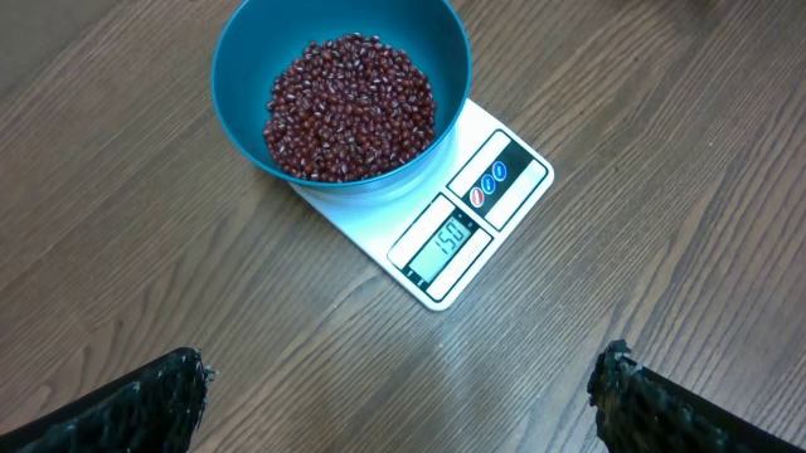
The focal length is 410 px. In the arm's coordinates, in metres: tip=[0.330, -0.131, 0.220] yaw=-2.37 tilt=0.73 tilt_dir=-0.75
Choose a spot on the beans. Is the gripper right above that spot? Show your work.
Beans: at (350, 106)
Going straight down, the gripper lands at: (415, 352)
Error right in the image ≈ -0.048 m
Error up in the image ≈ 0.178 m
Image right, in the arm's axes = (cos(yaw), sin(yaw)) = (cos(-2.37), sin(-2.37)) = (-0.717, -0.697)
Image up, in the arm's axes = (-sin(yaw), cos(yaw)) = (0.697, -0.717)
Move = error right × image right + error up × image up = -0.048 × (-0.717, -0.697) + 0.178 × (0.697, -0.717) = (0.158, -0.094) m
Target = tip + move = (0.330, -0.131) + (0.158, -0.094) = (0.488, -0.225) m
Distance to move = √(0.158² + (-0.094)²) = 0.184 m
Lined up (within 0.02 m)? 0.184 ≥ 0.02, so no
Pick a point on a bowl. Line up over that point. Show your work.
Bowl: at (241, 68)
Going straight down, the gripper lands at: (415, 352)
Error right in the image ≈ -0.120 m
Error up in the image ≈ 0.191 m
Image right, in the arm's axes = (cos(yaw), sin(yaw)) = (cos(-2.37), sin(-2.37)) = (-0.717, -0.697)
Image up, in the arm's axes = (-sin(yaw), cos(yaw)) = (0.697, -0.717)
Move = error right × image right + error up × image up = -0.120 × (-0.717, -0.697) + 0.191 × (0.697, -0.717) = (0.219, -0.053) m
Target = tip + move = (0.330, -0.131) + (0.219, -0.053) = (0.549, -0.184) m
Distance to move = √(0.219² + (-0.053)²) = 0.225 m
Lined up before the move (within 0.02 m)? 0.225 ≥ 0.02, so no
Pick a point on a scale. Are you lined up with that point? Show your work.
Scale: at (510, 151)
Going straight down, the gripper lands at: (415, 352)
Error right in the image ≈ 0.077 m
Error up in the image ≈ 0.155 m
Image right, in the arm's axes = (cos(yaw), sin(yaw)) = (cos(-2.37), sin(-2.37)) = (-0.717, -0.697)
Image up, in the arm's axes = (-sin(yaw), cos(yaw)) = (0.697, -0.717)
Move = error right × image right + error up × image up = 0.077 × (-0.717, -0.697) + 0.155 × (0.697, -0.717) = (0.053, -0.165) m
Target = tip + move = (0.330, -0.131) + (0.053, -0.165) = (0.383, -0.296) m
Distance to move = √(0.053² + (-0.165)²) = 0.173 m
Lined up (within 0.02 m)? 0.173 ≥ 0.02, so no
